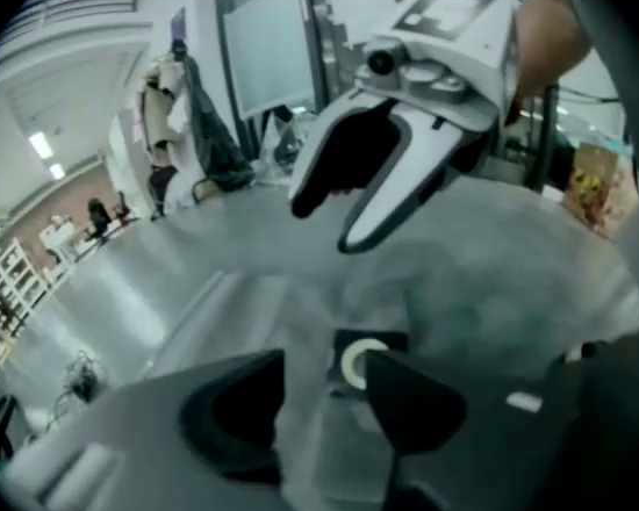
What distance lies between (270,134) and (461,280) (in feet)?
3.71

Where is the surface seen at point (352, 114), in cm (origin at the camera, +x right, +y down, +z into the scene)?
(2.2, -9.7, 10.0)

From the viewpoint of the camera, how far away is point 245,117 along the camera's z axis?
56.01 inches

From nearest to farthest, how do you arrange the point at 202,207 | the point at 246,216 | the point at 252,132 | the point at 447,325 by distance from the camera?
the point at 447,325 < the point at 246,216 < the point at 202,207 < the point at 252,132

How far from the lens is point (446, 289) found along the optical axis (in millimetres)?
256

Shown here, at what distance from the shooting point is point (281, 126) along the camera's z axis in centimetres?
96.8

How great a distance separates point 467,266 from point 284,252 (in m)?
0.41

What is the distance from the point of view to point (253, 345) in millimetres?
220

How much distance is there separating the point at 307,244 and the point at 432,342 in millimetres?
335

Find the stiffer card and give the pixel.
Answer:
(350, 339)

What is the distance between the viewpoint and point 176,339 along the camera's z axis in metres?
0.23

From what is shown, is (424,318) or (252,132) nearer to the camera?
(424,318)

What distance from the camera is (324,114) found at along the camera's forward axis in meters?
0.11

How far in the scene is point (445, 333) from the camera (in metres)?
0.20

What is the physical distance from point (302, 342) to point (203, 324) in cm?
17.8

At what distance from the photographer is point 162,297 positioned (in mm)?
339

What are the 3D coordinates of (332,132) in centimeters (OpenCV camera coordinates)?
(0.9, -8.5, 10.7)

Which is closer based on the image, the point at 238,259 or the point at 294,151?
the point at 238,259
